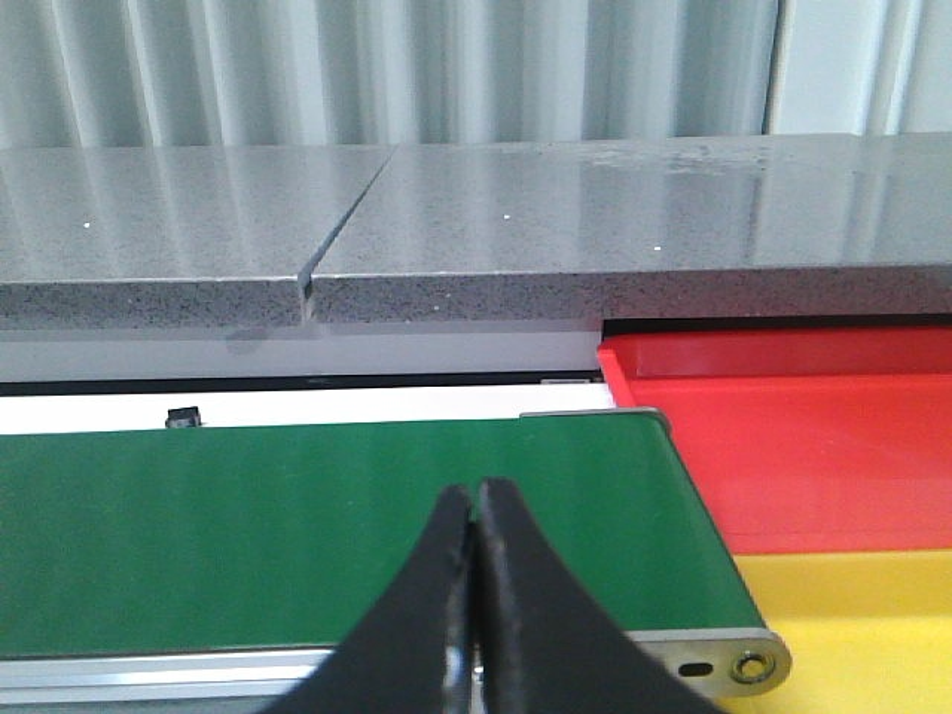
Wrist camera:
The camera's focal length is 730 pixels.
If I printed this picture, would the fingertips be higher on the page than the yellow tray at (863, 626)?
Yes
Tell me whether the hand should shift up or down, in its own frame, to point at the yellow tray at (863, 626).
Down
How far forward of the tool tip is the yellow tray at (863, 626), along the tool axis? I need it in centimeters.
17.3 cm
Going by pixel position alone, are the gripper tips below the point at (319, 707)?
No
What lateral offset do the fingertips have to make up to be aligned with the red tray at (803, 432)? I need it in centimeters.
Right by 21.6 cm
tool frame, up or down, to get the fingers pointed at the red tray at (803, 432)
Down
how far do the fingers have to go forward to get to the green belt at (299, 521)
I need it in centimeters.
16.9 cm
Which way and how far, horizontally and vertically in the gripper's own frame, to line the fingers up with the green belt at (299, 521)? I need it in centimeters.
Left by 7.8 cm; down by 11.2 cm
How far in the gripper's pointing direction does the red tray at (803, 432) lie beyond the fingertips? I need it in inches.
13.5 in
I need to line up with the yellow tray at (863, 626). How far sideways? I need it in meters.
Right by 0.174 m
